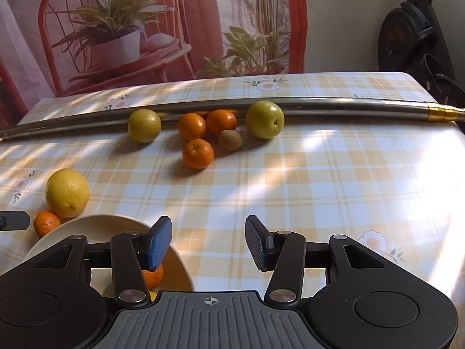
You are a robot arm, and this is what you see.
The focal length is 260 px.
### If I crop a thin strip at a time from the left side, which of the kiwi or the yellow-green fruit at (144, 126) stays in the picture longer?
the kiwi

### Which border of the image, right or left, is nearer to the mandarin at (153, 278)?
left

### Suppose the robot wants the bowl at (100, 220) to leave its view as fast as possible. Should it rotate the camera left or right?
right

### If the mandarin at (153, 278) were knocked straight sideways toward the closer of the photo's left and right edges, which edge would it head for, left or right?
left

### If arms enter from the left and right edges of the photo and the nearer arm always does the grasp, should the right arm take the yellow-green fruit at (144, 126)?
no

